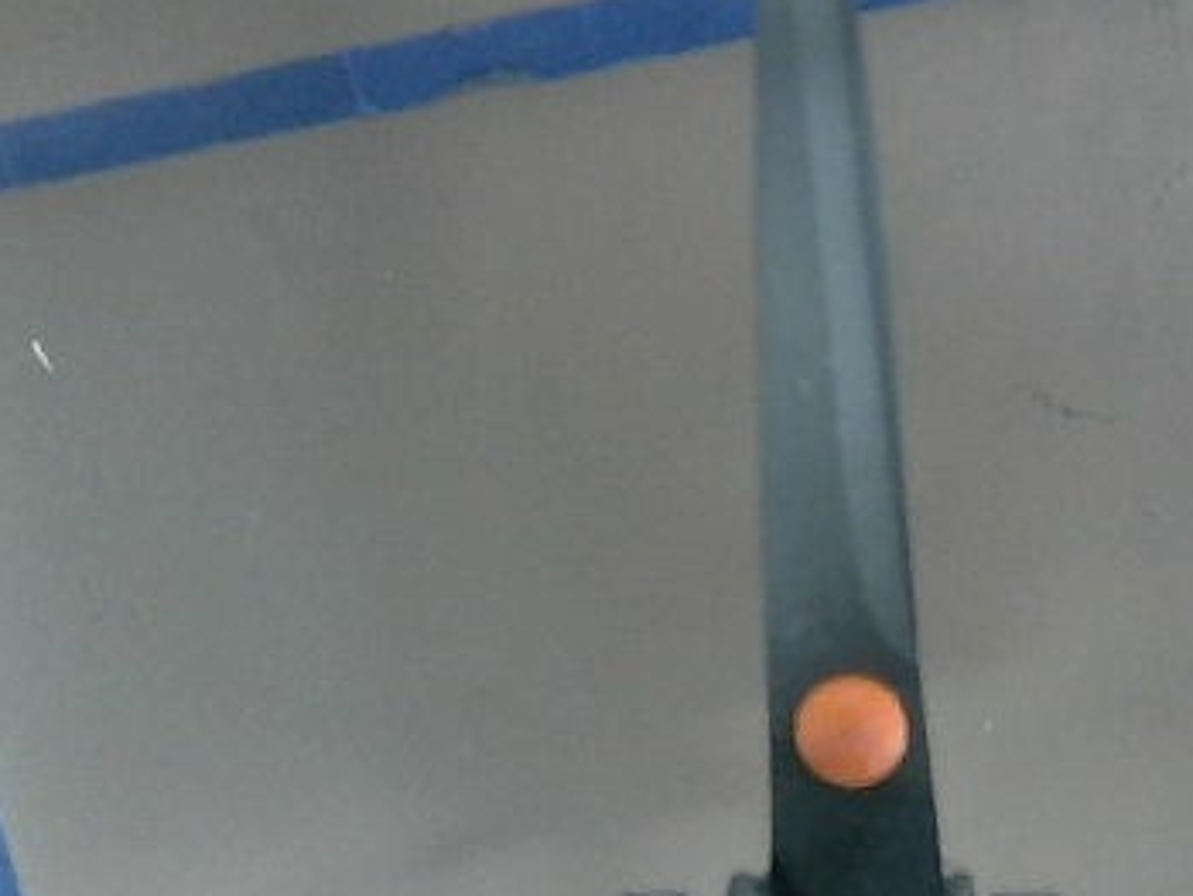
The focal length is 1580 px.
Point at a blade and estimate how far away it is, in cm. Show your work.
Position in the image: (852, 849)
Opposite edges: (762, 380), (891, 369)
Apparent size = √((891 − 762)² + (380 − 369)²) = 129 px
Physical size ≈ 1.2 cm
Depth = focal length × physical size / apparent size = 1580 × 1.2 / 129 = 14.7 cm
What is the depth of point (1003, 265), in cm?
25.0
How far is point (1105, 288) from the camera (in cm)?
25.1
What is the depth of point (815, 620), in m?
0.147
